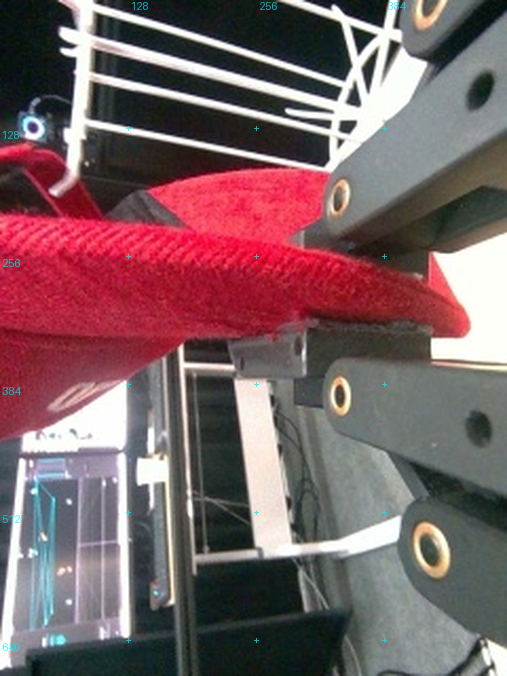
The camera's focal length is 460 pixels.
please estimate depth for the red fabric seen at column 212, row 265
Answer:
roughly 0.07m
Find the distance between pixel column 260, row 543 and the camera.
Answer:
roughly 1.61m
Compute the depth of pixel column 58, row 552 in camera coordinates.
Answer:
roughly 1.36m
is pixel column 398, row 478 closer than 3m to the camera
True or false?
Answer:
true
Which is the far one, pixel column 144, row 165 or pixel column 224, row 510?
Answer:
pixel column 224, row 510
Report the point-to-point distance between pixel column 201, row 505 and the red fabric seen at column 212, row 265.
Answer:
roughly 1.92m
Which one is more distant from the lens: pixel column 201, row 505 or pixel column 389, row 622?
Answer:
pixel column 201, row 505
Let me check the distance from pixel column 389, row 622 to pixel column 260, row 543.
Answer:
roughly 0.50m
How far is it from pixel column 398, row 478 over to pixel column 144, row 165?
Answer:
roughly 1.33m
